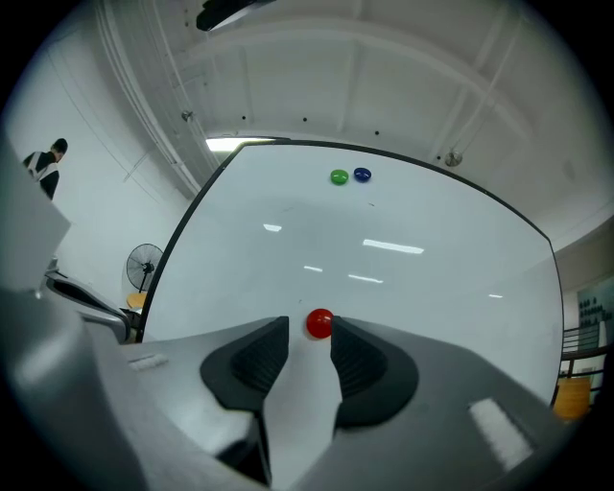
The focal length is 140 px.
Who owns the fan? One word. Unknown
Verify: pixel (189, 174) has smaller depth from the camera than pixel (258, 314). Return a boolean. false
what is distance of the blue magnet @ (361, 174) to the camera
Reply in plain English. Roughly 21.1 cm from the viewpoint.
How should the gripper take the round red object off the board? Close the jaws gently around its sides and pull it straight away from the board.
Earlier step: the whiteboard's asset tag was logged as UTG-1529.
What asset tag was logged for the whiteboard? UTG-1529
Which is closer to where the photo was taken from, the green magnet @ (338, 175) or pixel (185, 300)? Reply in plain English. Pixel (185, 300).
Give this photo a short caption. Gripper facing a whiteboard
